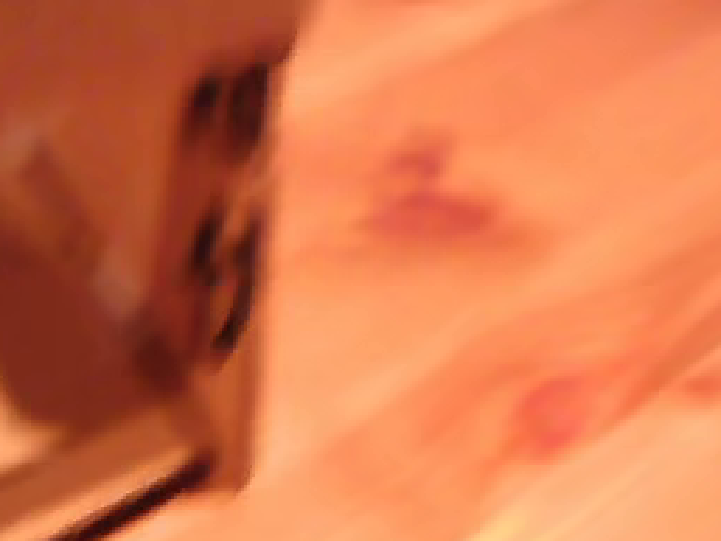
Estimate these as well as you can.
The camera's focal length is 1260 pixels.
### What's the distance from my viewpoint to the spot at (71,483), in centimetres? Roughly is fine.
25 cm

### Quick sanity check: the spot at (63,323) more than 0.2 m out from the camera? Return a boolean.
true

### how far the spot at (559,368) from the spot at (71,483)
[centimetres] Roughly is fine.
12 cm

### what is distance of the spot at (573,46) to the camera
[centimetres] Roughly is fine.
42 cm

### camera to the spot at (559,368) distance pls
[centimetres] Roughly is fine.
30 cm

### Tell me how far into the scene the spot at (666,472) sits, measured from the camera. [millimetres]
278 mm

